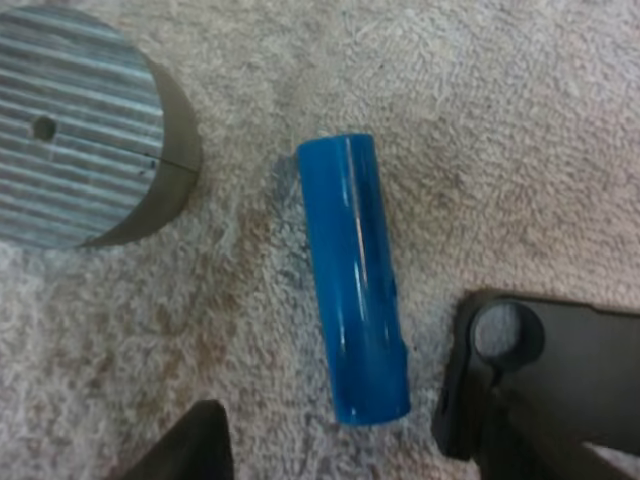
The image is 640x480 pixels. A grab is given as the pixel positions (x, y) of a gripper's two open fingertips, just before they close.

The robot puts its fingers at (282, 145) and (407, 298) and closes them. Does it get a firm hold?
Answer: No

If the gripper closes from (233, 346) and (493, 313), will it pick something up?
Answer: No

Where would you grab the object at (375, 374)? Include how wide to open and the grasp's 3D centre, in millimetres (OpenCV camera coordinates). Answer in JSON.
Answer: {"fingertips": [[267, 289], [439, 262]], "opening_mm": 42, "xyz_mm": [5, 6, 146]}

